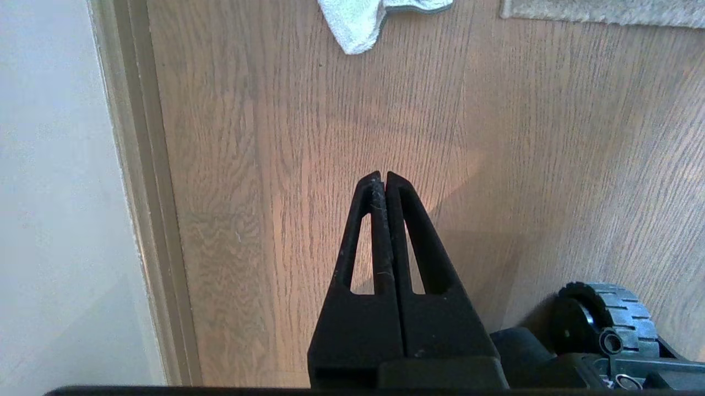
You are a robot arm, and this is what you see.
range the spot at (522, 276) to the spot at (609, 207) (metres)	0.151
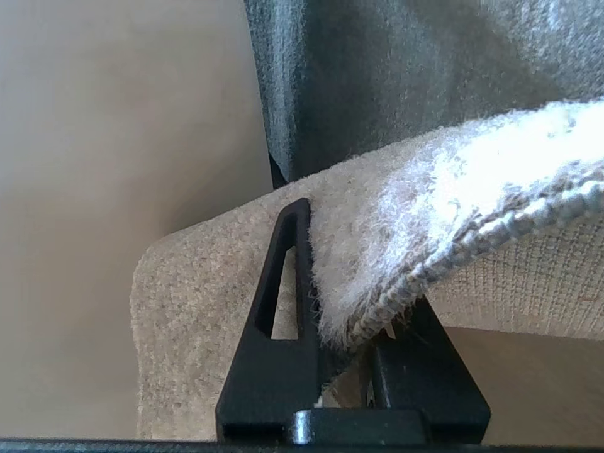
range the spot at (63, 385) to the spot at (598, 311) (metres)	0.297
